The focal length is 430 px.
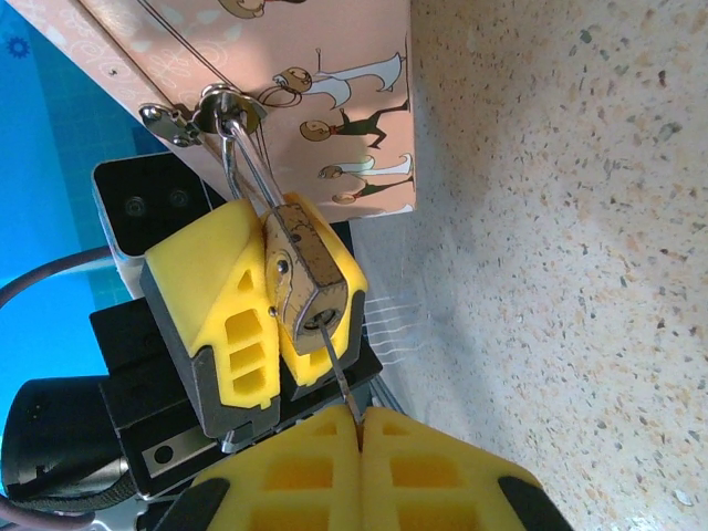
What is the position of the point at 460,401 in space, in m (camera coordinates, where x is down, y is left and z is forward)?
(0.085, -0.068, 0.281)

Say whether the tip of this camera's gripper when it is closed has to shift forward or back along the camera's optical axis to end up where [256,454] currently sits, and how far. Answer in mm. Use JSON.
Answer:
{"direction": "back", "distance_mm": 22}

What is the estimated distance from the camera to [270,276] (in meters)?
0.11

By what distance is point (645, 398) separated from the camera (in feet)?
0.40

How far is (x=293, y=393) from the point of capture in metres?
0.15

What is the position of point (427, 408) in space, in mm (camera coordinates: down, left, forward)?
(120, -62, 373)

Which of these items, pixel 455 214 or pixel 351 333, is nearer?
pixel 351 333

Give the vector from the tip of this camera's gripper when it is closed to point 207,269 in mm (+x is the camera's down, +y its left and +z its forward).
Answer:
(-35, 39, 16)

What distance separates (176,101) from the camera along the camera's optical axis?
4.75 inches

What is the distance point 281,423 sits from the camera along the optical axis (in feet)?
0.51

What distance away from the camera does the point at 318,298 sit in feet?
0.31

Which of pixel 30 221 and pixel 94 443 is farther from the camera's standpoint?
pixel 30 221

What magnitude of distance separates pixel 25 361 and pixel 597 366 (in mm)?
790

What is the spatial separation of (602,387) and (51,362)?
2.523ft

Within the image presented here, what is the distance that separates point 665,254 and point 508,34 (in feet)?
0.32

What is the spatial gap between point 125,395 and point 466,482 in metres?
0.13

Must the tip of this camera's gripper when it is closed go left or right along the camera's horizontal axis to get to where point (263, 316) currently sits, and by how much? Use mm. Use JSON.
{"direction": "left", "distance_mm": 26}

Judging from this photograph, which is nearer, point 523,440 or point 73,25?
point 73,25

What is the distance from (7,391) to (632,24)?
0.85 meters

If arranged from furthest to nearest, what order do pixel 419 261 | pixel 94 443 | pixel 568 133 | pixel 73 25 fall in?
pixel 419 261, pixel 94 443, pixel 568 133, pixel 73 25

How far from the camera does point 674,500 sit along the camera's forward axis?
118mm

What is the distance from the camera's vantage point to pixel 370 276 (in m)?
0.55

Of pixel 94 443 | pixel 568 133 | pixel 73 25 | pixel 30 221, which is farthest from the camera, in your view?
pixel 30 221

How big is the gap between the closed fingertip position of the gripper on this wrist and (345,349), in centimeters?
5.5

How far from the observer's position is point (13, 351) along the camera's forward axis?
65.4 centimetres

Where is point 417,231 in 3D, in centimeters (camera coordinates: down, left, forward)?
(-2.7, -4.4, 30.8)

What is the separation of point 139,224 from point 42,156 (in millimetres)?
611
